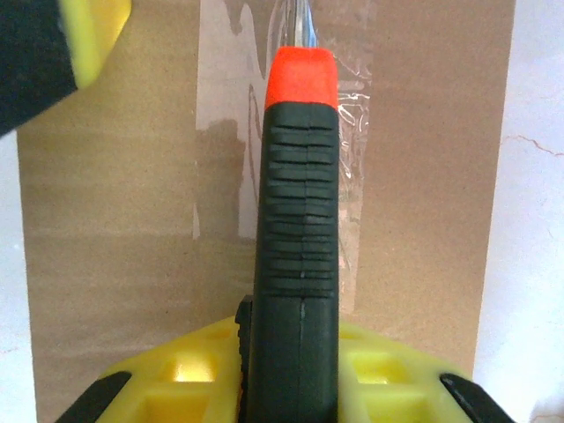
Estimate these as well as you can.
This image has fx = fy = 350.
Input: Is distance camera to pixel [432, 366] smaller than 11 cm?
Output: Yes.
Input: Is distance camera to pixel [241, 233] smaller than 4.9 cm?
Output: No.
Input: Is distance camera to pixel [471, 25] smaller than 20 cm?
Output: Yes.
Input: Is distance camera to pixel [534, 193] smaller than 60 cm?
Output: Yes.
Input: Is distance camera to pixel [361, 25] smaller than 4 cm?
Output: No.
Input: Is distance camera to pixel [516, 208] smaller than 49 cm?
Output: Yes.
